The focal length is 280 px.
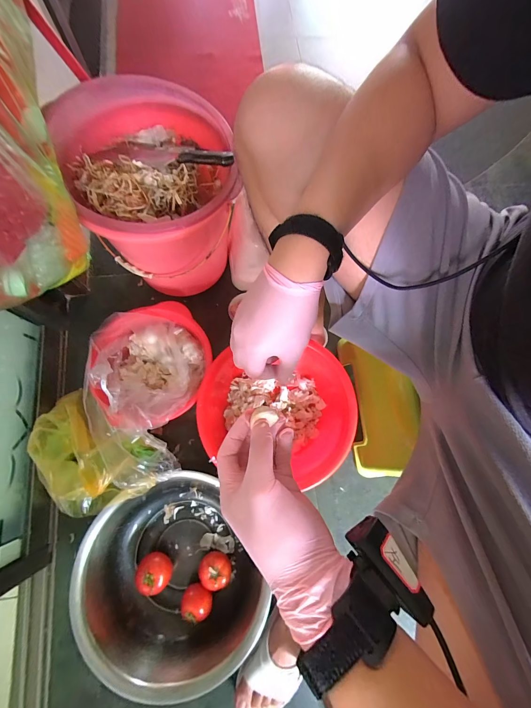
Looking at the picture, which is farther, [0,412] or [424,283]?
[0,412]

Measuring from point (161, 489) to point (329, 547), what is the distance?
530 millimetres

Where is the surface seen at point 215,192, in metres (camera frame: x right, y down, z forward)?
(-0.104, -0.337, 0.594)

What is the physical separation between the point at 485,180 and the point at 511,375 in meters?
1.133

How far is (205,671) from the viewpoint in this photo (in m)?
0.523

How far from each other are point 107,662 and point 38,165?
784mm

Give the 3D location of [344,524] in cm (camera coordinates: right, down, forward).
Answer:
(18.7, 40.3, 67.3)

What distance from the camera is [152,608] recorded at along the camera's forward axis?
599 millimetres

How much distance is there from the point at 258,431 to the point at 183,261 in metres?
0.491

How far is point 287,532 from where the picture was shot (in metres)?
0.205

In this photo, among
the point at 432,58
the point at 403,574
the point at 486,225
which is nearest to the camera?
the point at 403,574

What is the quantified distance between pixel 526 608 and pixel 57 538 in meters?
0.837

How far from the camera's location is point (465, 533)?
29.2cm

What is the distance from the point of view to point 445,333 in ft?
1.151

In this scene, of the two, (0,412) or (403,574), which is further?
(0,412)

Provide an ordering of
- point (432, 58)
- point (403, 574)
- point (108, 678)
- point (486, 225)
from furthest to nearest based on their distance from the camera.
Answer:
point (108, 678) → point (486, 225) → point (432, 58) → point (403, 574)

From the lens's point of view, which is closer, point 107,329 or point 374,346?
point 374,346

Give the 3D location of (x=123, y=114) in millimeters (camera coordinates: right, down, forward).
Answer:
(-290, -490, 582)

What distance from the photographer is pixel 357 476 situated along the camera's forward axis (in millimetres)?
709

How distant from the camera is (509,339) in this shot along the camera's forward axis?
0.269 metres

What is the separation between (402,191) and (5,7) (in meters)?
0.465

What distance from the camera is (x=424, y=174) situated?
1.129ft

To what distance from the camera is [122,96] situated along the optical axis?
1.849ft
